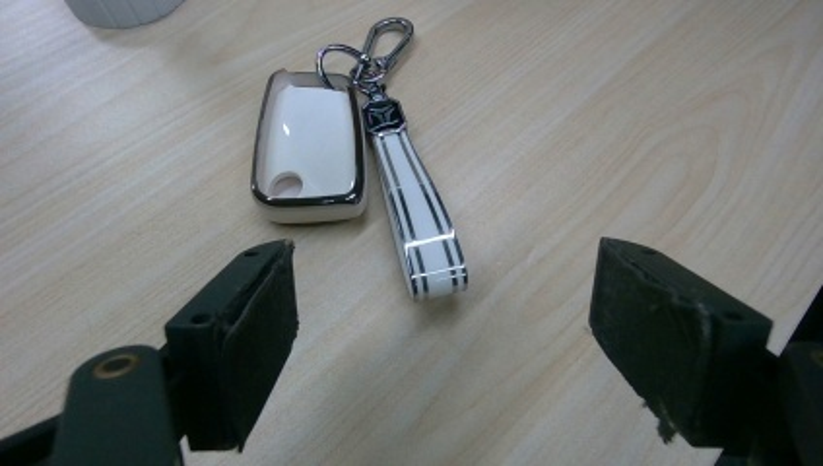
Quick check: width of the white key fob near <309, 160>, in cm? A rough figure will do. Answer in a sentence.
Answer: From the image, the width of the white key fob near <309, 160> is estimated at 4cm.
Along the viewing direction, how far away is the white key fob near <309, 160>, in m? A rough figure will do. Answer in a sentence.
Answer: The white key fob near <309, 160> lies at roughly 0.15m from the camera.
